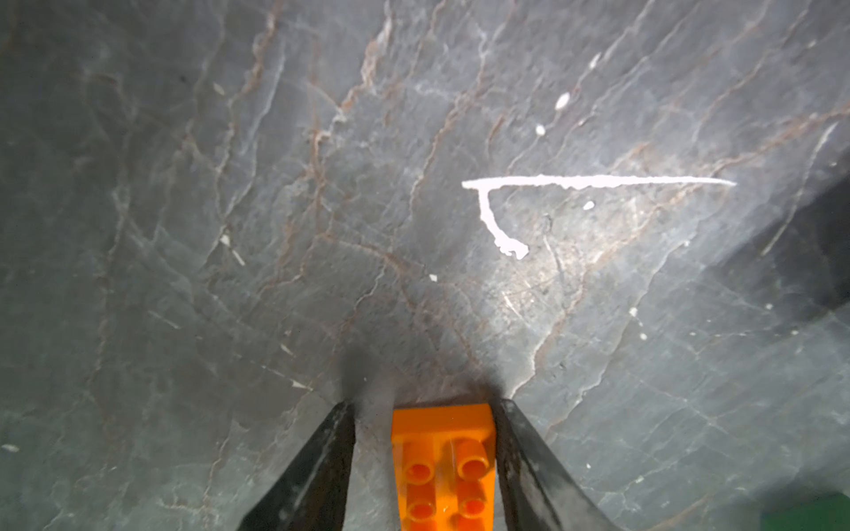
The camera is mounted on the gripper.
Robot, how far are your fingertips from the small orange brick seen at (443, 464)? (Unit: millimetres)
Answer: 12 millimetres.
